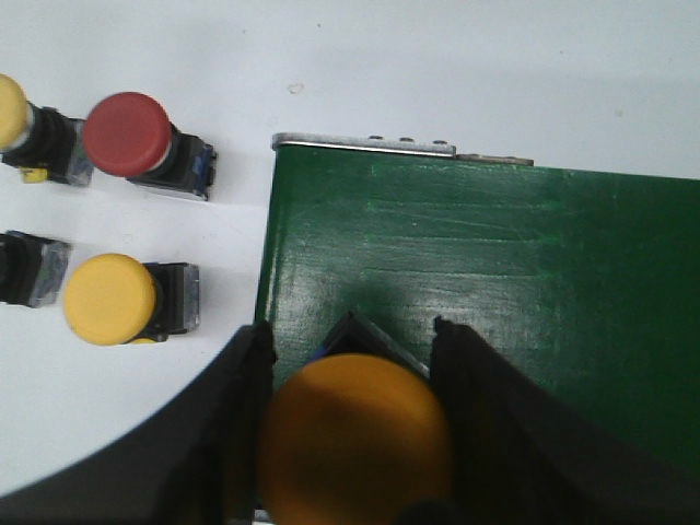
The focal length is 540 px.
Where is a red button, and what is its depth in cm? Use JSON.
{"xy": [127, 126], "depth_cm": 23.2}
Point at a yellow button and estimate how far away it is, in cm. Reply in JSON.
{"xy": [111, 292], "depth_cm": 22.3}
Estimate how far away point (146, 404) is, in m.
0.291
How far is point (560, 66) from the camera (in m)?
0.306
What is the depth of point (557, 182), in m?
0.229
